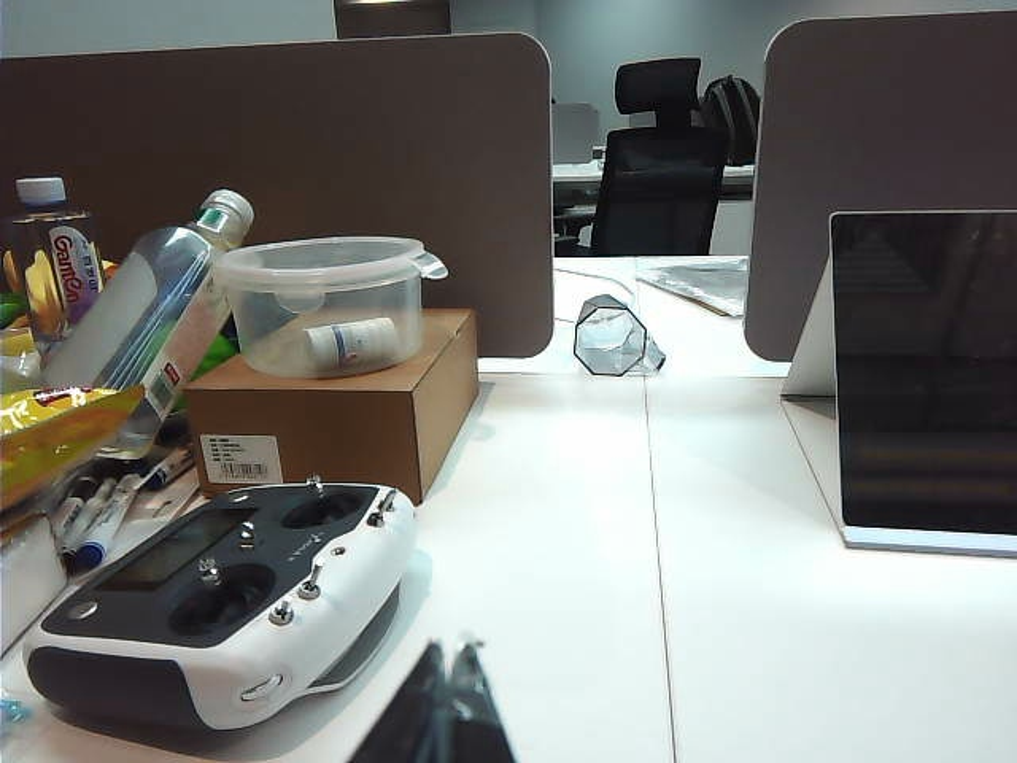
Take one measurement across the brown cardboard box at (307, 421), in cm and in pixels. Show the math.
Actual size ≈ 25.2 cm
Edge pixels: (194, 438), (474, 398)
Size in pixels = √((474 − 194)² + (438 − 398)²) = 283 px
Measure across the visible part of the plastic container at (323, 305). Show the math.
Actual size ≈ 14.2 cm
Edge pixels: (234, 316), (419, 299)
Size in pixels = √((419 − 234)² + (316 − 299)²) = 186 px
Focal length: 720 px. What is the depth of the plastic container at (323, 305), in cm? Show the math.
Distance = focal length × actual size ÷ size in pixels = 720 × 14.2 ÷ 186 = 55.0 cm
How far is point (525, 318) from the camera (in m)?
0.769
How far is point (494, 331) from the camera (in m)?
0.774
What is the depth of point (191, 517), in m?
0.435
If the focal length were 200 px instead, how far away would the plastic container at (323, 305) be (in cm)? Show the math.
Distance = focal length × actual size ÷ size in pixels = 200 × 14.2 ÷ 186 = 15.3 cm
